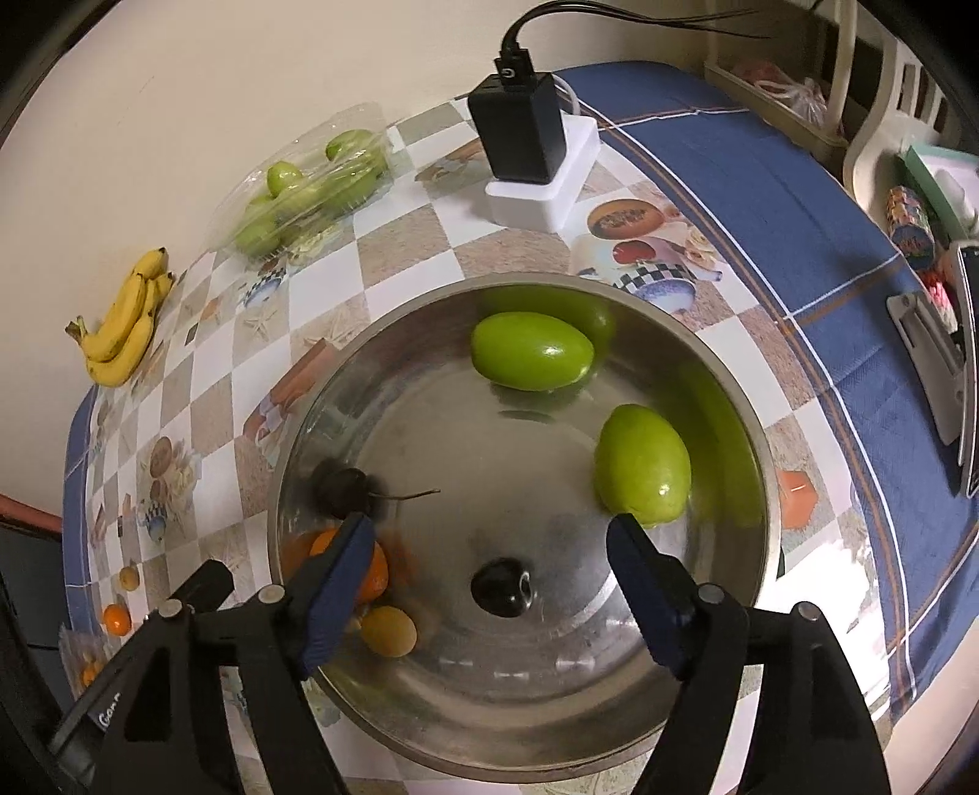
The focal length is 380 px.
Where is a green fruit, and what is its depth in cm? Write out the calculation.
Position in the image: (528, 351)
Edges: (471, 351), (593, 351)
Span in pixels = 593 - 471 = 122 px
Physical span ≈ 5.6 cm
Distance from the camera = focal length * physical span / span in pixels = 380 * 5.6 / 122 = 17.4 cm
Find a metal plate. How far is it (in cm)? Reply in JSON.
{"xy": [555, 691], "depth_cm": 14.1}
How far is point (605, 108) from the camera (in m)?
0.253
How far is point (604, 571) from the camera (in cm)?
15.4
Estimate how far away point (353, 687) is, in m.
0.138
